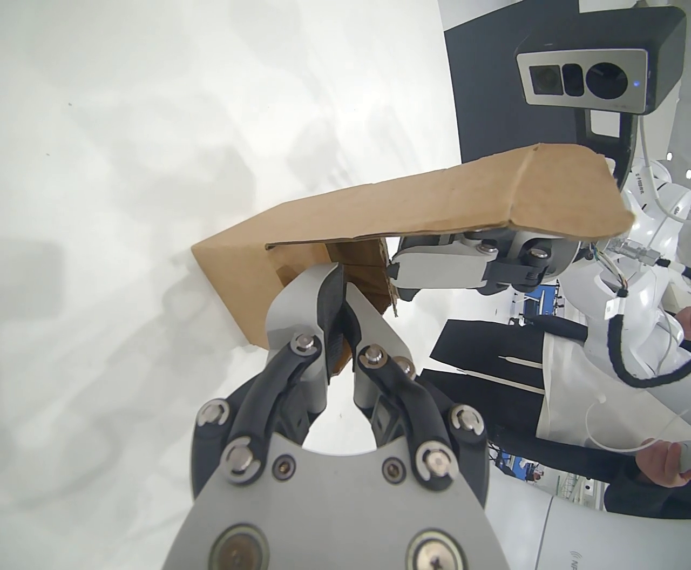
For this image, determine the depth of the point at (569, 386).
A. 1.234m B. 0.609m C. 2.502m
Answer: B.
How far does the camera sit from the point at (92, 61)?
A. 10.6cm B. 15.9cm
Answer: A.
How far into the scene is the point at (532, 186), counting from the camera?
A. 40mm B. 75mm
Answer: B.
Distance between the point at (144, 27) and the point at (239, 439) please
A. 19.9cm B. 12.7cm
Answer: A.
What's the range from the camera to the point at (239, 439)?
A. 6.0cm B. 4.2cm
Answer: A.
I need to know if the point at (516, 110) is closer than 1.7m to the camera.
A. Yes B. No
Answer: A.
